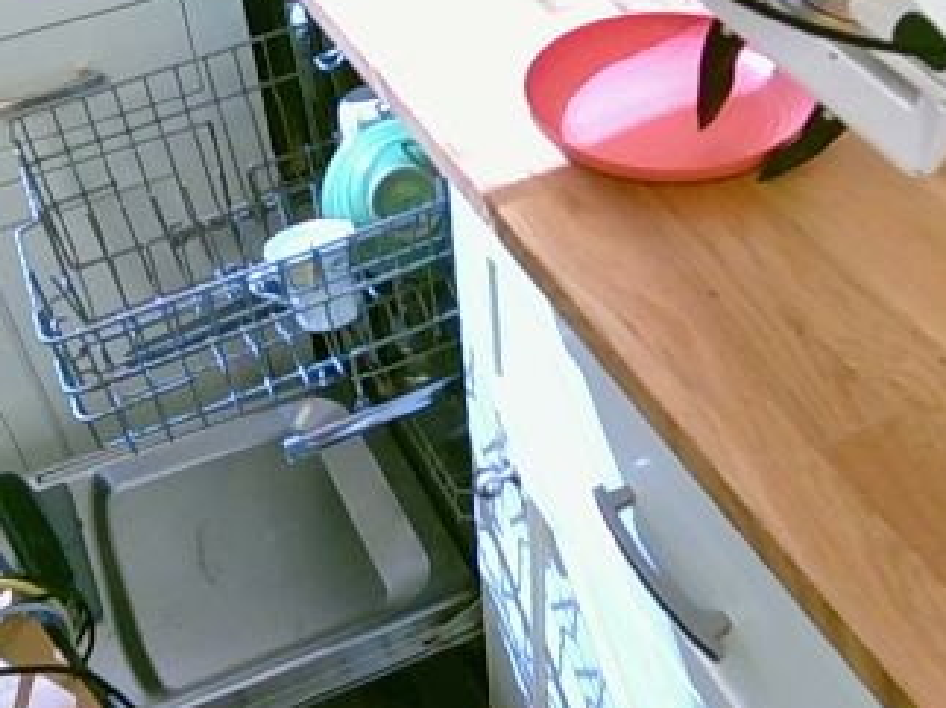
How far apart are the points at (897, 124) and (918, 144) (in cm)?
1.5
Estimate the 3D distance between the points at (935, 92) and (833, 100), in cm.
6.6
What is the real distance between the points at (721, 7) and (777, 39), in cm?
3.9
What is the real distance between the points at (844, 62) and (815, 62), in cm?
1.9
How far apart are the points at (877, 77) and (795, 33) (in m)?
0.05
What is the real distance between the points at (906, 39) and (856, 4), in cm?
2.8
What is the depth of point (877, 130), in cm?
60.5
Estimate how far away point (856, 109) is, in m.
0.61
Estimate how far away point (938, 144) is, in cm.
57.5
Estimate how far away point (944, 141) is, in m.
0.57
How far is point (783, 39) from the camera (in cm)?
62.1
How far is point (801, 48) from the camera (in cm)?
61.5
